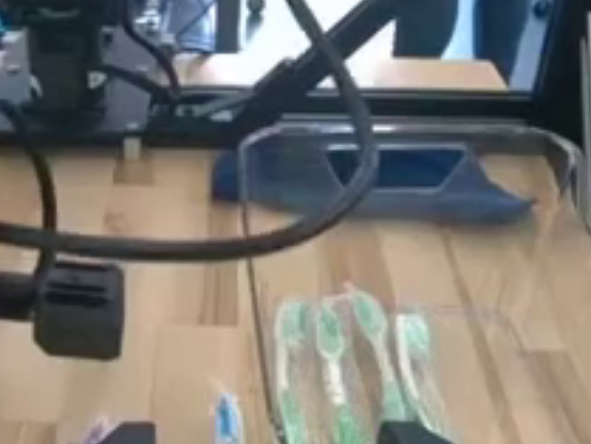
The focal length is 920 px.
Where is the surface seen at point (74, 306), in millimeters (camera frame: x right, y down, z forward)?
(-79, 30, 321)

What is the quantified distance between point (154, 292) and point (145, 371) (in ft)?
0.23

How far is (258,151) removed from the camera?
66.3 cm

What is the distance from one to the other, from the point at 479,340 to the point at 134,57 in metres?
0.36

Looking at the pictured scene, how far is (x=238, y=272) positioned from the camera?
549 millimetres

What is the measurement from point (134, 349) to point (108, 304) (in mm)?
161

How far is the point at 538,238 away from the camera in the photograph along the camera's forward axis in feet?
1.97

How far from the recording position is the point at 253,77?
2.455 ft

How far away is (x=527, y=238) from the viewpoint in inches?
23.59

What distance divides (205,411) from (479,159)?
325mm

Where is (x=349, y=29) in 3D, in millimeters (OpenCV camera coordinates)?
(35, -132, 655)

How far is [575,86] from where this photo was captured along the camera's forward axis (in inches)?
26.15

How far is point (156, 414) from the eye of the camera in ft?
1.44

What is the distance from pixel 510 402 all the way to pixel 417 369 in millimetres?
48

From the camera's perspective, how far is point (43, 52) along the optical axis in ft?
2.13

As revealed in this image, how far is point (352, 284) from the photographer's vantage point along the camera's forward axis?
0.54m

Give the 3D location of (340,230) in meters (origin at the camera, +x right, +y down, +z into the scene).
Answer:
(0.027, 0.006, 0.597)

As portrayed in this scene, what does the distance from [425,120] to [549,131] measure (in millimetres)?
88
